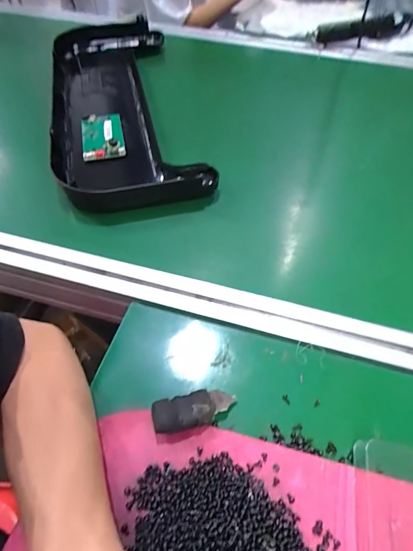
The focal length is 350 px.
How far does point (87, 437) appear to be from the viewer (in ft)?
0.86

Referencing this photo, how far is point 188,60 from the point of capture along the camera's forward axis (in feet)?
2.40

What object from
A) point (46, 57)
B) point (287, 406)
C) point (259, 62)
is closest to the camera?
point (287, 406)

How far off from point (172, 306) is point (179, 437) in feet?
0.44

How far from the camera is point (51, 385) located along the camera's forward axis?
285 millimetres

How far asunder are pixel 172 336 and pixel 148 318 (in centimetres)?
3.4

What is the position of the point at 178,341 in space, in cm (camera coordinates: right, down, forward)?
(-2.8, 6.6, 35.4)

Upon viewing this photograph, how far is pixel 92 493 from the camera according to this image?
0.23 meters

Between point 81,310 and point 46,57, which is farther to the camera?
point 46,57

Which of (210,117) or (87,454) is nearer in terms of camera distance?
(87,454)

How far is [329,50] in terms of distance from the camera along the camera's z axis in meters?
0.70

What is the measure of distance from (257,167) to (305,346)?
316 mm

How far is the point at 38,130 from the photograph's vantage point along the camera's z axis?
3.303ft

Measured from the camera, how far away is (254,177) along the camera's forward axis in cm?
55.6

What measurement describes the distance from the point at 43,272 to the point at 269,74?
67.5 centimetres

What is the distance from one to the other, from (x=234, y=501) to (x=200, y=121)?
0.85m

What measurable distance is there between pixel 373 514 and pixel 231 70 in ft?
2.61

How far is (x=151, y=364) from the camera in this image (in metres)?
0.34

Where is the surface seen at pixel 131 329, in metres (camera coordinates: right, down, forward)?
(-0.077, 0.055, 0.362)

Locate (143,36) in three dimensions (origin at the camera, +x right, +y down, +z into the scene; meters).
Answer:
(-0.128, -0.483, 0.714)

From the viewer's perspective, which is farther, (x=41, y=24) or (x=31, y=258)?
(x=41, y=24)

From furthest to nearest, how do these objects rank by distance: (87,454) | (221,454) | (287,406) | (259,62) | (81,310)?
(259,62)
(81,310)
(287,406)
(221,454)
(87,454)

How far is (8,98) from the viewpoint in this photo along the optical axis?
3.141ft
